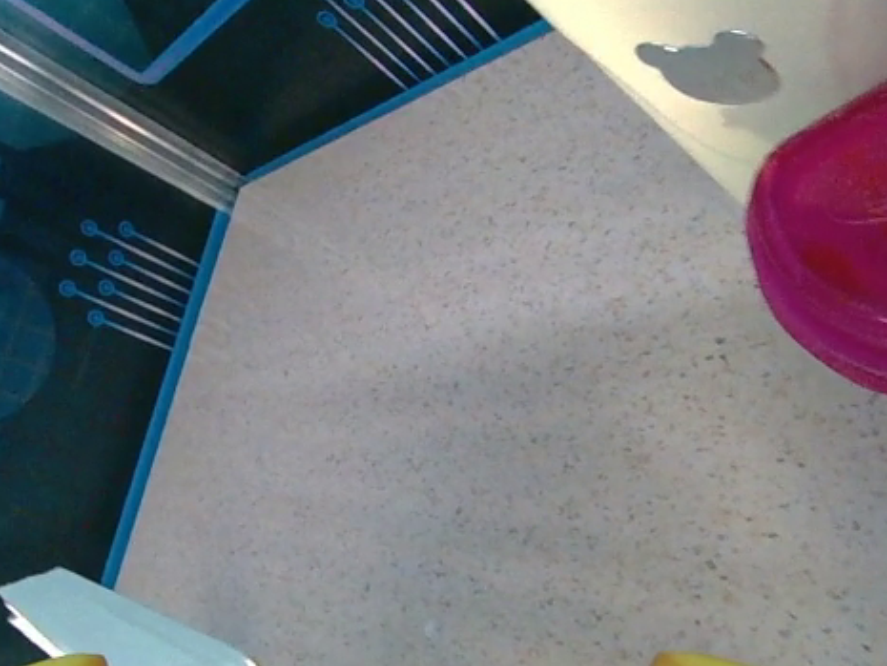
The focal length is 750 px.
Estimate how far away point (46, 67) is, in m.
0.770
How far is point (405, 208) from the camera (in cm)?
59.3
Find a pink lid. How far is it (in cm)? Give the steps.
Position in the image: (863, 205)
Edge pixels: (861, 98), (861, 384)
Apparent size = 384 - 98 = 286 px
Physical size ≈ 8.5 cm
Depth = focal length * physical size / apparent size = 750 * 8.5 / 286 = 22.3 cm
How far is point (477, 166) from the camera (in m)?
0.539
